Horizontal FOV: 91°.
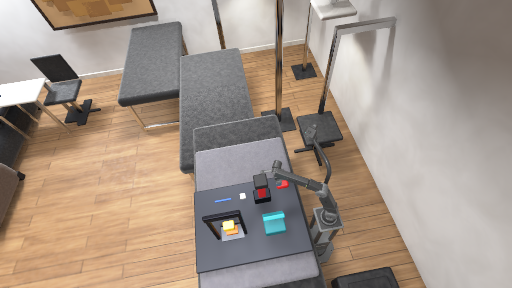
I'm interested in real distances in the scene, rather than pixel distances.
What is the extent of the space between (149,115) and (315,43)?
9.680 feet

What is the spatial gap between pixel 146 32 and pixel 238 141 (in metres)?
2.619

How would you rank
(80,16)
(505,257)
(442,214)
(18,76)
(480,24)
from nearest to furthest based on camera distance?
(480,24)
(505,257)
(442,214)
(80,16)
(18,76)

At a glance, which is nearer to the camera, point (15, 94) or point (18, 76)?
point (15, 94)

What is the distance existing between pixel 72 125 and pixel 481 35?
4829 mm

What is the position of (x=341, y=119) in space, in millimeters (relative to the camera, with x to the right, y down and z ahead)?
(1227, -352, 3642)

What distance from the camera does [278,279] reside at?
1.823 m

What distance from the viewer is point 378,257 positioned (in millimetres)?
2601

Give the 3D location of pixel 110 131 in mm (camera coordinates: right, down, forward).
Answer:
(-2181, -187, 3803)

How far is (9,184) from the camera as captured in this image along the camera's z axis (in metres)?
3.183

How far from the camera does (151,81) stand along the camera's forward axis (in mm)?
3258

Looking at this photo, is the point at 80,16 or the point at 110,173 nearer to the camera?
the point at 110,173

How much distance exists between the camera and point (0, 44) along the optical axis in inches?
152.41

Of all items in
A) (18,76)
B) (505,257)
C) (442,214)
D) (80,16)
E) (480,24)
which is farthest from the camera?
(18,76)

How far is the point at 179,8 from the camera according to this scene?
3.889 m

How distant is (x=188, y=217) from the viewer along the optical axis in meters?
2.973

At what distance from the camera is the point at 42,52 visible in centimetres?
407.8

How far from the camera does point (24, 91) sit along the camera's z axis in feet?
10.867

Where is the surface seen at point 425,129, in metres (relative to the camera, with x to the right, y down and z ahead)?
(1.378, -0.118, 2.062)

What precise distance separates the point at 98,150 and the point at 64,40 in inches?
75.44

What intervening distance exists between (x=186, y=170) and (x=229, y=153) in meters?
0.472

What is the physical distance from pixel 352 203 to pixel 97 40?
4497mm

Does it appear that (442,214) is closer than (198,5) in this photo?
Yes
